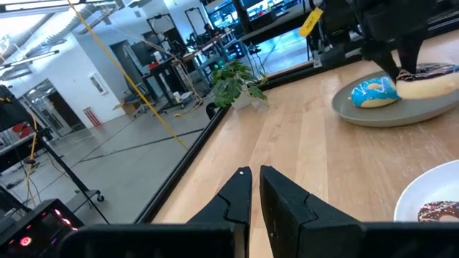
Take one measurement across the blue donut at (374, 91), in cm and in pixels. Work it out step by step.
Physical size ≈ 5.3 cm
Opposite edges: (370, 78), (377, 106)
Size in the image = √((377 - 370)² + (106 - 78)²) = 29 px
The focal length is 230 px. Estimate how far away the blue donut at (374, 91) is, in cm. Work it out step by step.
Distance = focal length · physical size / size in the image = 230 · 5.3 / 29 = 42.0 cm
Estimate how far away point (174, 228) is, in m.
0.04
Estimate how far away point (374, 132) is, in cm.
36.0
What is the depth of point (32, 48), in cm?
456.5
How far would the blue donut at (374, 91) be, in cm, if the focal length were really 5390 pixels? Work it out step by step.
Distance = focal length · physical size / size in the image = 5390 · 5.3 / 29 = 985.1 cm
